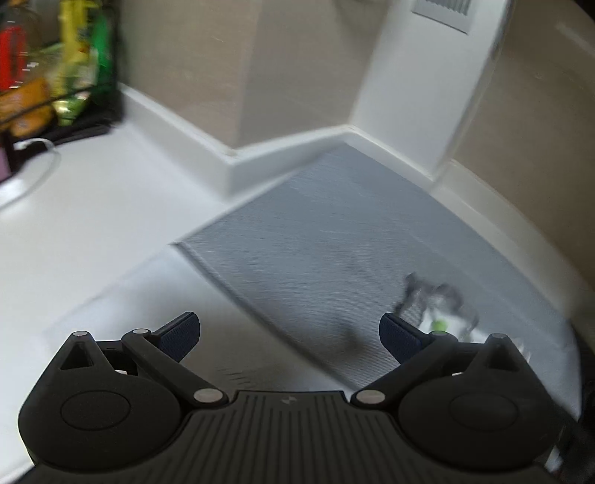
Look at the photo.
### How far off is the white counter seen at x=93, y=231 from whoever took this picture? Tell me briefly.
Around 22.5 centimetres.

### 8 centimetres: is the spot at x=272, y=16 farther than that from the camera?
Yep.

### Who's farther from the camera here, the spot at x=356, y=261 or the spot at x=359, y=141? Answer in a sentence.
The spot at x=359, y=141 is deeper.

